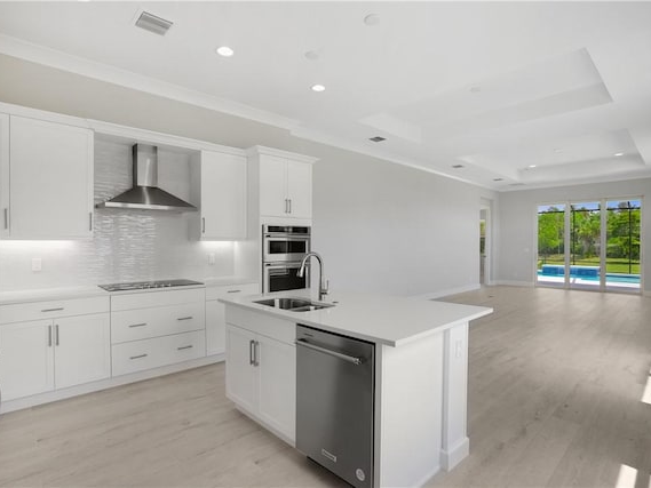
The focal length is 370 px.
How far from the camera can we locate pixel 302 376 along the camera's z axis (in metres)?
2.08

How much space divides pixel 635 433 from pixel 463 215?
7.17 metres

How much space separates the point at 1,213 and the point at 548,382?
4.75 meters

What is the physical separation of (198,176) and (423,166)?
5111 millimetres

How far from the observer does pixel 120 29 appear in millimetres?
2907

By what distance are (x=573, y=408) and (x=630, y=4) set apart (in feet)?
9.59

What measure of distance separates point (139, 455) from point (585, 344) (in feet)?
16.0

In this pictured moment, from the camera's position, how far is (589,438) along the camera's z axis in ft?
7.83

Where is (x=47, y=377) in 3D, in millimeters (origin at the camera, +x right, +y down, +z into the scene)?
(-2160, 1041, 2931)

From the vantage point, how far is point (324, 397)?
1.95 metres

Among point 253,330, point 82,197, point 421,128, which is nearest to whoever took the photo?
point 253,330

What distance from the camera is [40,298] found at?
114 inches

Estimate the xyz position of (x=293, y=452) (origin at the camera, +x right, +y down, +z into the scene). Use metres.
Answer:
(-0.19, 1.27, 2.26)

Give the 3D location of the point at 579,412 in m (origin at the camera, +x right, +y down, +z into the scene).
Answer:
(1.92, 1.27, 2.75)

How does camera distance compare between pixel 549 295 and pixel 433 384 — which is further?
pixel 549 295

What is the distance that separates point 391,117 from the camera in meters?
5.44

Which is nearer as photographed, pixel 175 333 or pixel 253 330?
pixel 253 330

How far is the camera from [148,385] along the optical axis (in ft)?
10.9

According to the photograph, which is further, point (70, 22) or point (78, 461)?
point (70, 22)

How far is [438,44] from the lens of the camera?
3.05 m

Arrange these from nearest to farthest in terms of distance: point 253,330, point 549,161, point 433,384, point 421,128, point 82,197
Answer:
point 433,384 < point 253,330 < point 82,197 < point 421,128 < point 549,161

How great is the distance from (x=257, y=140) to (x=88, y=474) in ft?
12.3

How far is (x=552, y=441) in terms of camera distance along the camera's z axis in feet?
7.71
